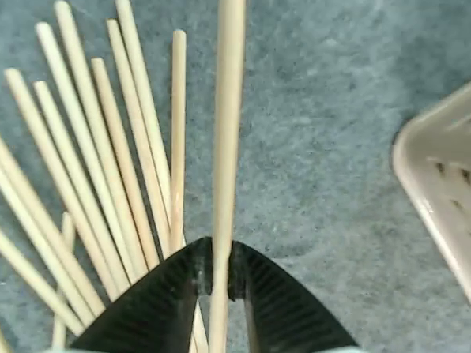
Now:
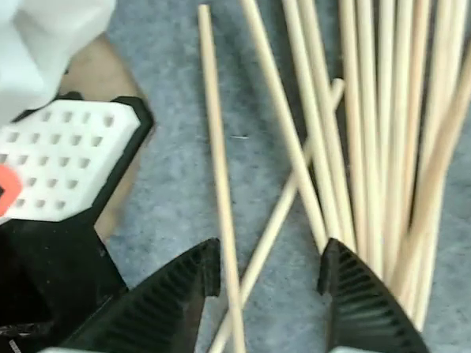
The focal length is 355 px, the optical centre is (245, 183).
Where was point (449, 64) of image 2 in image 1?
[157, 175]
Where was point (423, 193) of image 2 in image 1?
hidden
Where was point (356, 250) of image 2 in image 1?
out of view
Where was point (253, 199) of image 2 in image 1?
[33, 332]
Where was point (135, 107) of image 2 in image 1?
out of view
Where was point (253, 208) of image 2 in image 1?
[36, 340]
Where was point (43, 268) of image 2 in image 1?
out of view
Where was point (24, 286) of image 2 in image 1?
out of view
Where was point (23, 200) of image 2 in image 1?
out of view
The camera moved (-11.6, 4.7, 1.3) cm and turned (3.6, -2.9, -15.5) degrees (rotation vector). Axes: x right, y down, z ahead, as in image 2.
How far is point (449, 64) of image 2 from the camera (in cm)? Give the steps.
Match in image 1: (157, 175)
Lens distortion: small
Without the rotation = (157, 175) rotated by (-3.6, 2.9, 15.5) degrees = (178, 176)
Shift in x = 178 - 449 = -271 px
Pixels from centre = 178 - 245 = -67 px
Depth = (focal length · move right - pixels from centre · move ahead) / shift = (355 · (-11.6) - (-67) · 1.3) / (-271) = (-4118 - (-87.1)) / (-271) = -4030.9 / (-271) = 14.9 cm
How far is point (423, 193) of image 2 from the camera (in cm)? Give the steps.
Match in image 1: hidden, so can't triangulate
Estimated depth ≈ 15.6 cm
